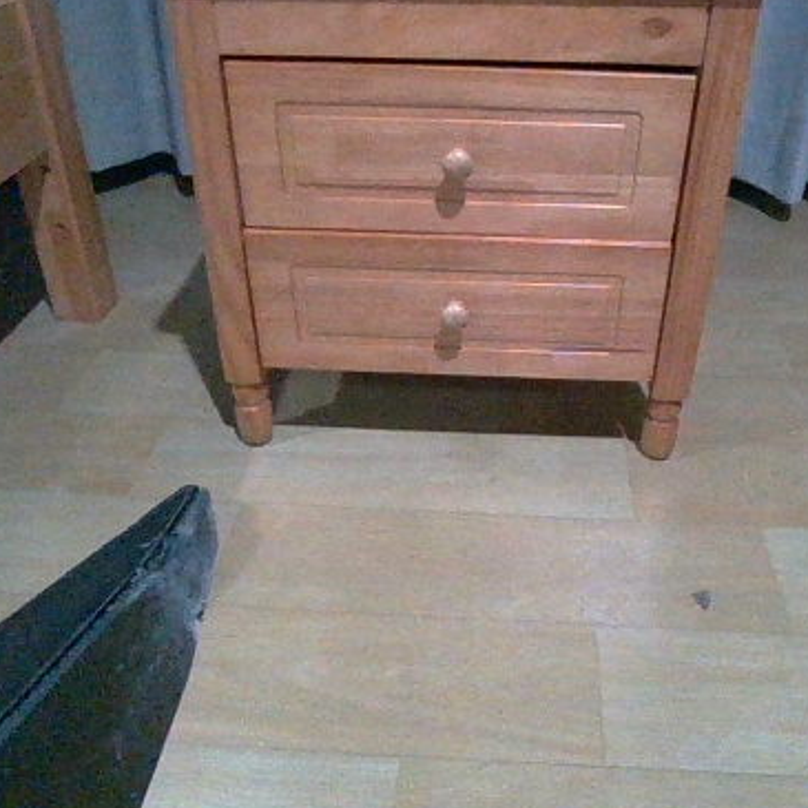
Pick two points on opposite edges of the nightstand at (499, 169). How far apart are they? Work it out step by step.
Physical size ≈ 42.6 cm
Edges: (196, 161), (729, 176)
Size in pixels = √((729 − 196)² + (176 − 161)²) = 533 px
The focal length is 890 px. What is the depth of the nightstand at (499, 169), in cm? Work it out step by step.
Distance = focal length × physical size / size in pixels = 890 × 42.6 / 533 = 71.1 cm
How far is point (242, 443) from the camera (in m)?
0.907
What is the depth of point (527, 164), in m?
0.709
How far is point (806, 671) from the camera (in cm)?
67.4
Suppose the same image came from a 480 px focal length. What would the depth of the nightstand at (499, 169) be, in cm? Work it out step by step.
Distance = focal length × physical size / size in pixels = 480 × 42.6 / 533 = 38.4 cm
